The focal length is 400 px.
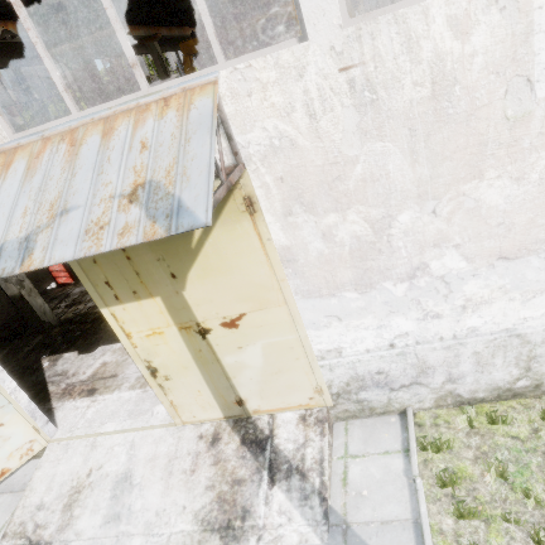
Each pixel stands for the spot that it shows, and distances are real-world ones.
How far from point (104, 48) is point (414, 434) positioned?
26152mm

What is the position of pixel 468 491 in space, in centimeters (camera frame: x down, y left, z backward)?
(284, -255, -491)

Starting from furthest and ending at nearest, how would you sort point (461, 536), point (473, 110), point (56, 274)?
point (56, 274) → point (461, 536) → point (473, 110)

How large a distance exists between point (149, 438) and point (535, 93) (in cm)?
757

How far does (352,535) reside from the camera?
16.4ft

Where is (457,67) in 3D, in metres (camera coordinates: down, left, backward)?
(-1.99, -1.81, -3.84)

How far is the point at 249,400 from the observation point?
21.9 feet

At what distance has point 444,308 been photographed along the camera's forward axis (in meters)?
5.19

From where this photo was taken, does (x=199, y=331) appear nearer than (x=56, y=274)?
Yes

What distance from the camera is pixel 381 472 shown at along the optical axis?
18.3 feet

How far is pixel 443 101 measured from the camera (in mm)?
4008

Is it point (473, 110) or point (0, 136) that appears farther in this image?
point (0, 136)

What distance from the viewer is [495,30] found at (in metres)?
3.65

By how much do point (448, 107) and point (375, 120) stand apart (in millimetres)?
742

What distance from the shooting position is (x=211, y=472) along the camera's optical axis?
6.38 metres

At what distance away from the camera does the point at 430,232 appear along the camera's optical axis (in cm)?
471

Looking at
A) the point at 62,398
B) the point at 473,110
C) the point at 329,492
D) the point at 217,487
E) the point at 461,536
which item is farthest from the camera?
the point at 62,398

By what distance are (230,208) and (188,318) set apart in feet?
6.17

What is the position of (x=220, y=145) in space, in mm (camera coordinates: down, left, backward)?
(-1259, 503, -4152)

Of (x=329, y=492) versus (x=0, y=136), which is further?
(x=329, y=492)

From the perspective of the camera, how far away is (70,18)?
2181cm

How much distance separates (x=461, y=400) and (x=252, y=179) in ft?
14.9

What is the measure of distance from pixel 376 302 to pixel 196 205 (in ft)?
9.59
